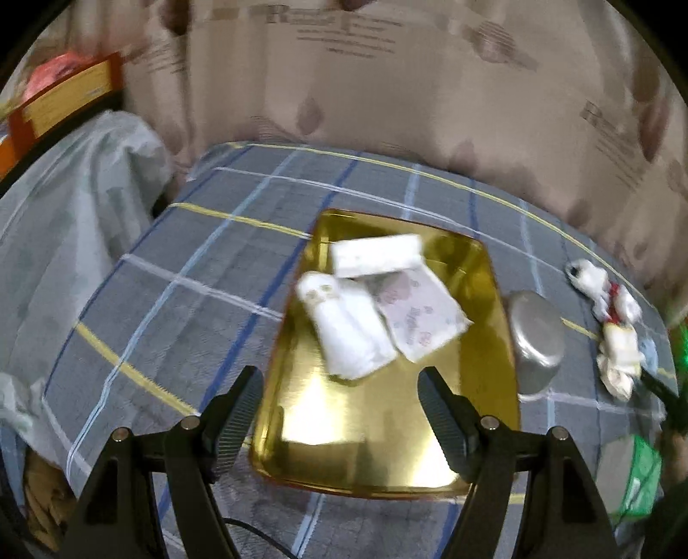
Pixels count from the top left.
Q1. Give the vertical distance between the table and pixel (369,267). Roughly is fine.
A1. 2 inches

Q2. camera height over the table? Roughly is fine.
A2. 8 inches

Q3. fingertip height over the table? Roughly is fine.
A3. 3 inches

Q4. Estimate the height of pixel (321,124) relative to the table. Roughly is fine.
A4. 2 inches

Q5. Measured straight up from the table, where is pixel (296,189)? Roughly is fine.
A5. 0 inches

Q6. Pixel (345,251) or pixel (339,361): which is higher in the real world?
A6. pixel (345,251)

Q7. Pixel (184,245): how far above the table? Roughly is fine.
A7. 0 inches

